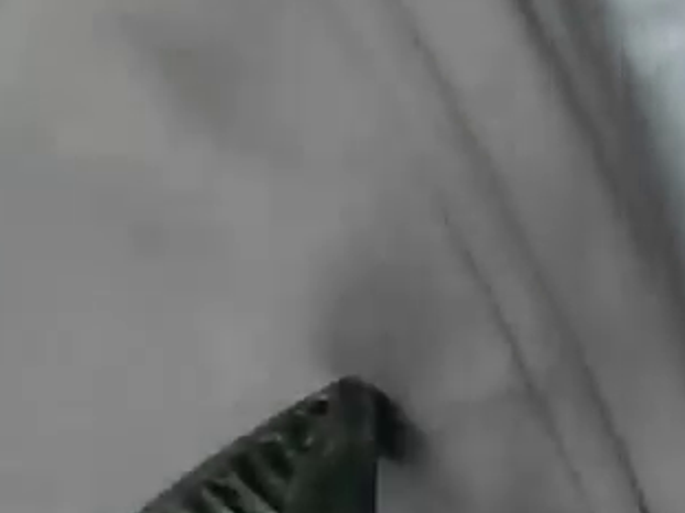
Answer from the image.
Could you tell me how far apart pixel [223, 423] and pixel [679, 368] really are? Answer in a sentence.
I'd say 0.062 meters.
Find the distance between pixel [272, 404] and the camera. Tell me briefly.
0.139 meters, roughly.
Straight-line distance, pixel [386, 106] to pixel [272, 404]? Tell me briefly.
About 0.044 meters, straight-line.
